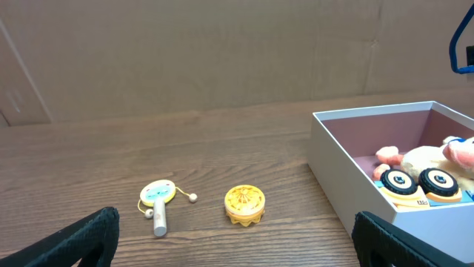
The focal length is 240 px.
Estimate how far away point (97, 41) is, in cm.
52.2
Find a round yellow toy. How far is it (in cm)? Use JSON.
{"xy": [244, 200], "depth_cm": 30.5}
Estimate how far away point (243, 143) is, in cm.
46.5
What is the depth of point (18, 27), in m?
0.500
